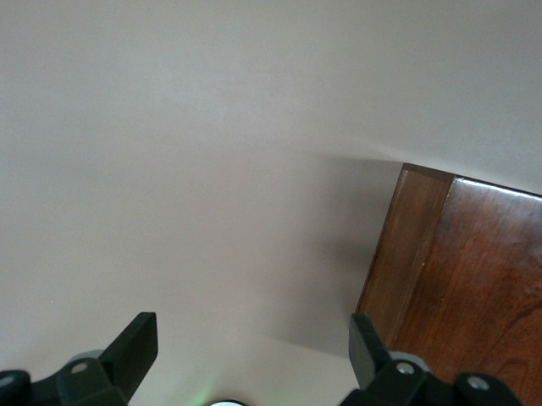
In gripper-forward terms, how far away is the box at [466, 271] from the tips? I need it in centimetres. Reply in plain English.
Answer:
The box at [466, 271] lies ahead of the gripper tips, along the gripper axis, by 22.9 centimetres.
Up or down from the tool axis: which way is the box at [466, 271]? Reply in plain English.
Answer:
In the gripper's frame, the vertical direction toward the box at [466, 271] is down.
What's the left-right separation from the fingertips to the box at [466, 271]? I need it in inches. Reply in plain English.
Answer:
The off-center distance of the box at [466, 271] from the gripper centerline is 9.6 inches right.
